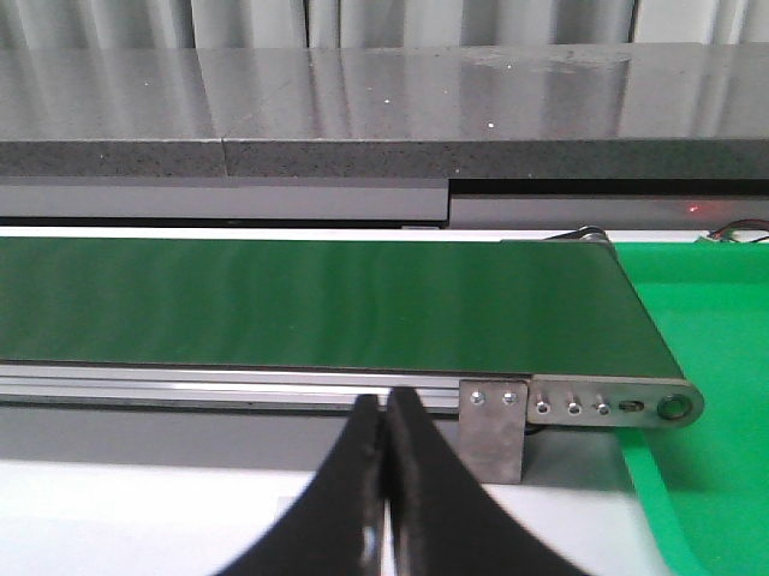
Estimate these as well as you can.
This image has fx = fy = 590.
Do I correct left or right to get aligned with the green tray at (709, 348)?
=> right
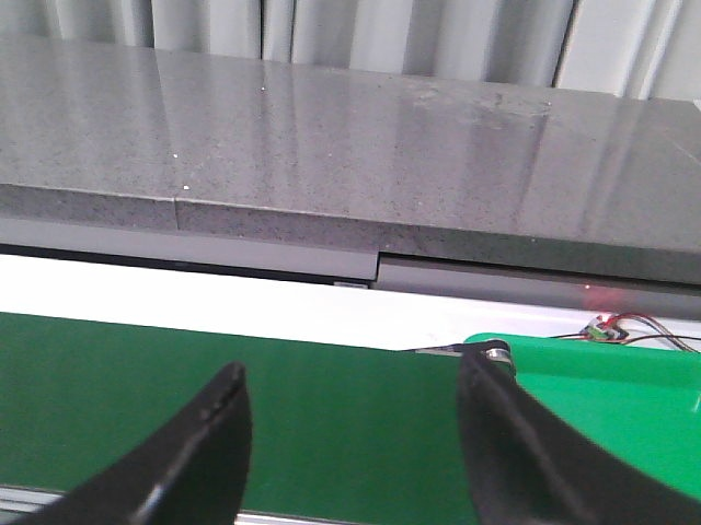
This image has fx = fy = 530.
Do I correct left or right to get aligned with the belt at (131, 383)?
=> left
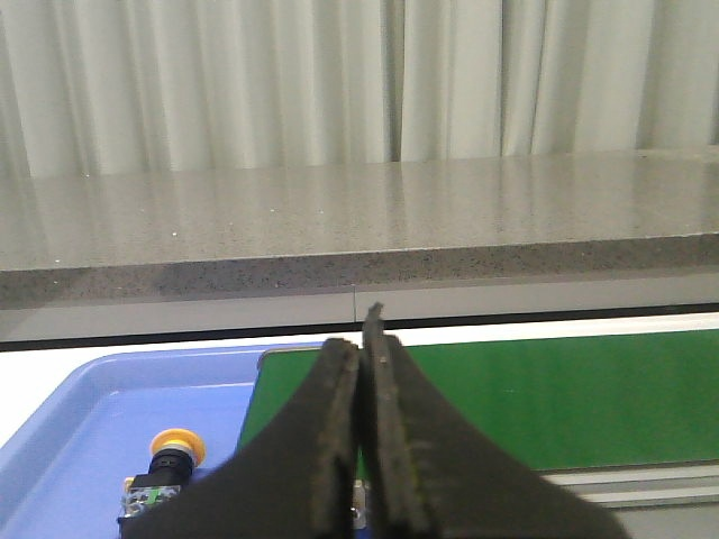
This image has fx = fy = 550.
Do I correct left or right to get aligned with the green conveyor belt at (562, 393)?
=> right
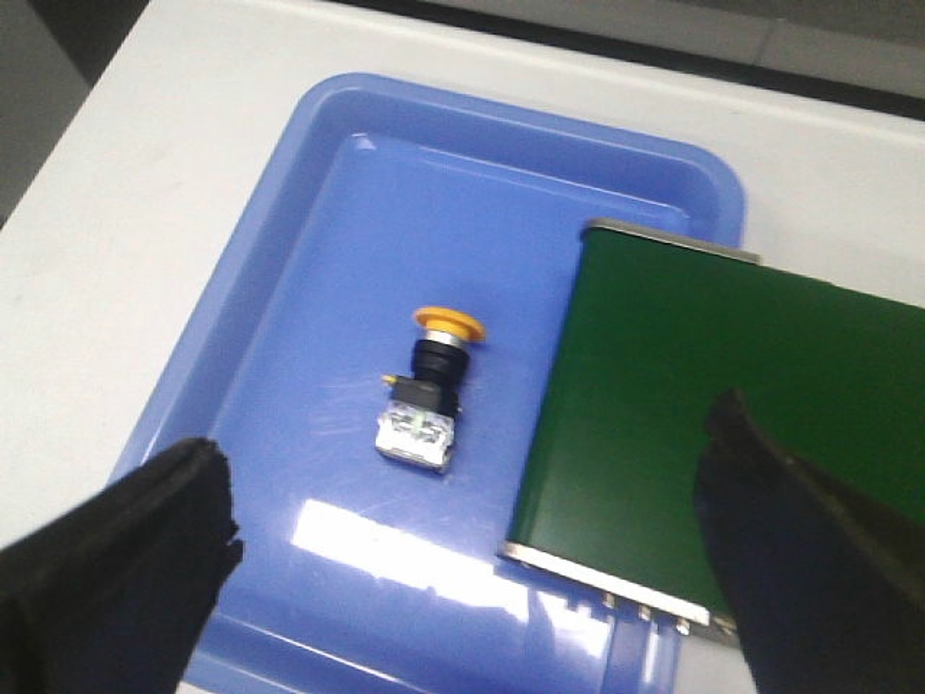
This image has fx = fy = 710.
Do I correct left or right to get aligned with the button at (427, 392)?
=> left
